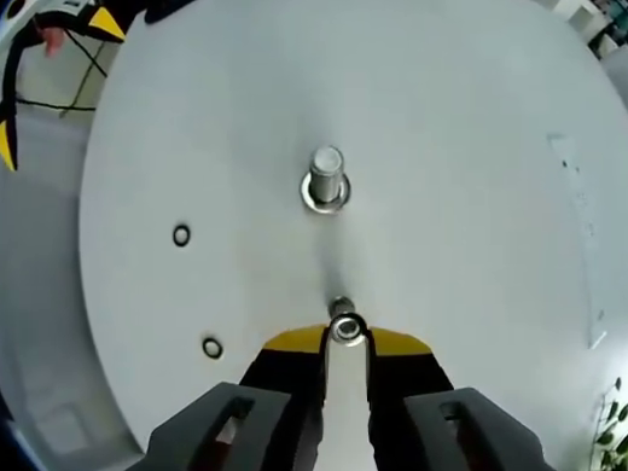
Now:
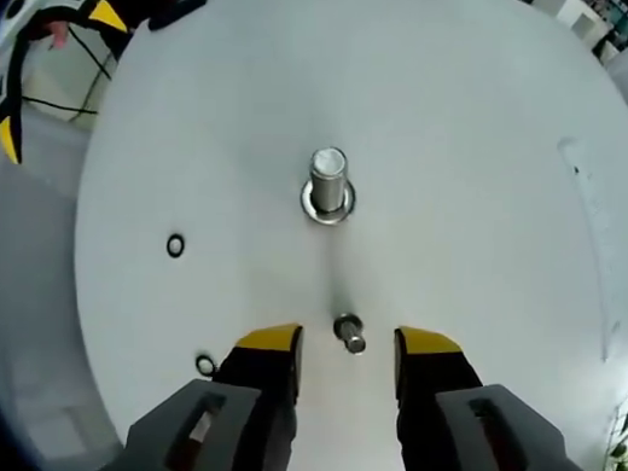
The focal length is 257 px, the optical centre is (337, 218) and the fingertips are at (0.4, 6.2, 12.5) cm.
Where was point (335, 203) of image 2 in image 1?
[331, 194]
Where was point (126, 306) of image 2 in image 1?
[133, 295]
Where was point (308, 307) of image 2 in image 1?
[304, 292]
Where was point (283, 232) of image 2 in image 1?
[281, 223]
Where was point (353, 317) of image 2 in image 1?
[346, 299]
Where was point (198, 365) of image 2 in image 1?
[205, 348]
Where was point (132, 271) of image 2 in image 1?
[138, 261]
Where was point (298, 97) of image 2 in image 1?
[295, 91]
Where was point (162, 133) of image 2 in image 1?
[162, 127]
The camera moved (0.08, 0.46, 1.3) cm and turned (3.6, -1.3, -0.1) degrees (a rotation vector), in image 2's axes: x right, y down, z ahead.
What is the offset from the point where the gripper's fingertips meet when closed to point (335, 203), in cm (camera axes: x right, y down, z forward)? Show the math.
Match in image 1: (331, 194)
Lens distortion: small
With the camera's turn undone = (331, 194) rotated by (-3.6, 1.3, 0.1) degrees = (337, 210)
Parallax in y = 210 - 203 = 7 px, too small to triangulate
Estimated depth ≈ 15.2 cm
Right of the camera = (x - centre x) * depth / focal length = (335 - 337) * 15.2 / 257 = -0.1 cm
Down from the camera = (y - centre y) * depth / focal length = (203 - 218) * 15.2 / 257 = -0.9 cm
From the fingertips = (right, down, depth) - fingertips = (-0.1, -0.9, 15.2) - (0.4, 6.2, 12.5) = (-0.5, -7.1, 2.7) cm
Would the fingertips close on that exact spot? no
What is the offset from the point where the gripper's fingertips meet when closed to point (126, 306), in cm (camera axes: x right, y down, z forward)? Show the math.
Match in image 1: (133, 295)
Lens distortion: too large to triangulate
Estimated depth ≈ 15.4 cm
Right of the camera ≈ -18.0 cm
Down from the camera ≈ 7.5 cm
From the fingertips = (right, down, depth) - fingertips = (-18.0, 7.5, 15.4) - (0.4, 6.2, 12.5) = (-18.4, 1.3, 2.9) cm
Would the fingertips close on that exact spot? no
